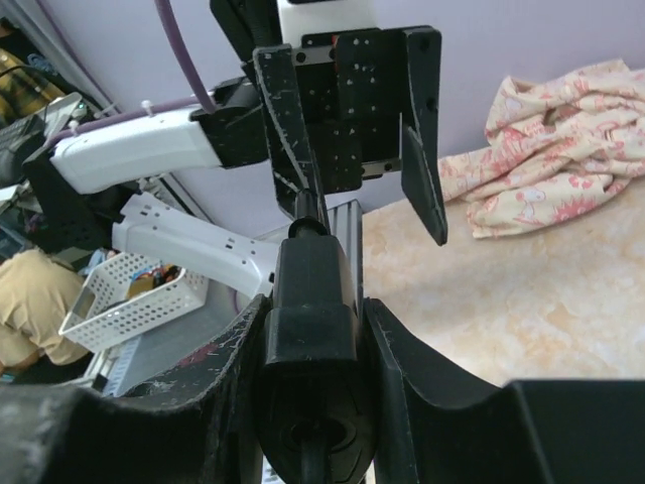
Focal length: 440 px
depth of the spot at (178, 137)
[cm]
39.2 centimetres.
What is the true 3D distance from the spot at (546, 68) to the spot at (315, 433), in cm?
74.1 centimetres.
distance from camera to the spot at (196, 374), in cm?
8.1 centimetres.
